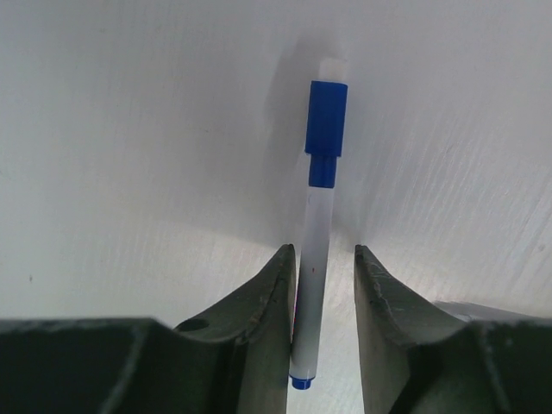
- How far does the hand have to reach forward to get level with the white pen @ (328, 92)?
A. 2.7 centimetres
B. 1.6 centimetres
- A
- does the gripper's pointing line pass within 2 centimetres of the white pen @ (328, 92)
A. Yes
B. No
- B
